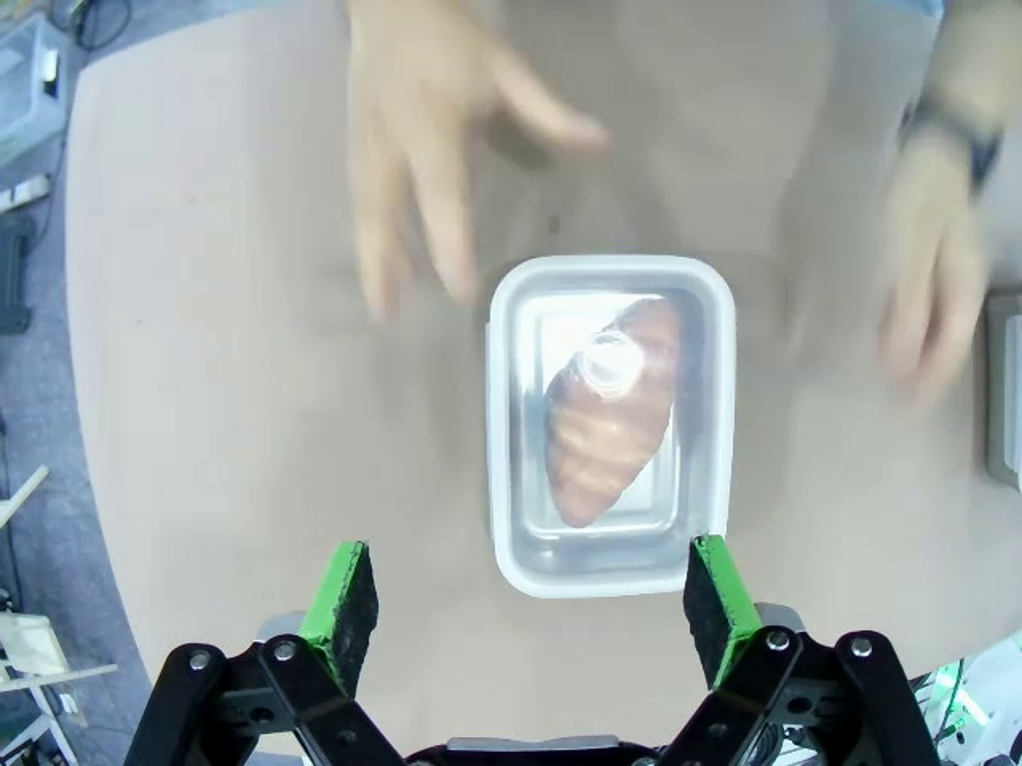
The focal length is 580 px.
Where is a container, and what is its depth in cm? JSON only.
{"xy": [572, 318], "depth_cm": 35.4}
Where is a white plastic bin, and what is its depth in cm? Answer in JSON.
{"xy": [43, 110], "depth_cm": 109.5}
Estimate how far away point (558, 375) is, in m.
0.350
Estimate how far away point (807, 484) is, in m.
0.369
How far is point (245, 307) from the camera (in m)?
0.353
